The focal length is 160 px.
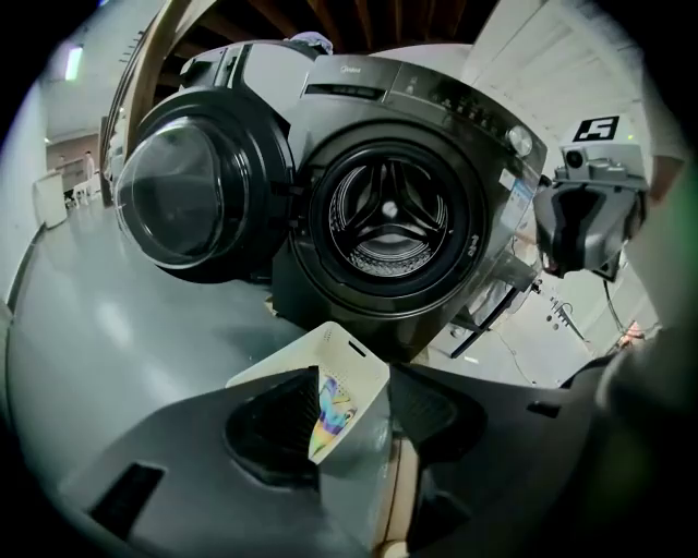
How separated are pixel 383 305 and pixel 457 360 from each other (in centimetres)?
113.6

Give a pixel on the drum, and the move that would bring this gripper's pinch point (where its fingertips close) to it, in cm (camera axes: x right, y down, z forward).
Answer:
[386,217], offset (8.0, -21.0, 27.9)

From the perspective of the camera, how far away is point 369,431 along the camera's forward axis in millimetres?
404

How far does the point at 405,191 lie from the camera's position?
0.345 m

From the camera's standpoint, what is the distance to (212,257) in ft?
1.140

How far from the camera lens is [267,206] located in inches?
12.71

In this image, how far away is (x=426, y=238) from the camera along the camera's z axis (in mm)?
384

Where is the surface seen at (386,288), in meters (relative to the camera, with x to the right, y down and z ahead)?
(0.101, 0.023, 0.461)

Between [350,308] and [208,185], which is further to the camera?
[350,308]

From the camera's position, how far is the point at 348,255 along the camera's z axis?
45.0 centimetres

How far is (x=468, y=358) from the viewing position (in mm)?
1159

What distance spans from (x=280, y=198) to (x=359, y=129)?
0.226 m

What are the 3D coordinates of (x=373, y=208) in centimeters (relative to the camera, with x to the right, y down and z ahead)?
(5.6, -17.8, 38.7)

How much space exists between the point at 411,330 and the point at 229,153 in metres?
0.650

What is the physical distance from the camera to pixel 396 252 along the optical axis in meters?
0.423

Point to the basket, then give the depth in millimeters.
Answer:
[349,354], 513 millimeters

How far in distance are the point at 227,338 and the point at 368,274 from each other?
21.91 inches

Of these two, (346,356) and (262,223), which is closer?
(262,223)
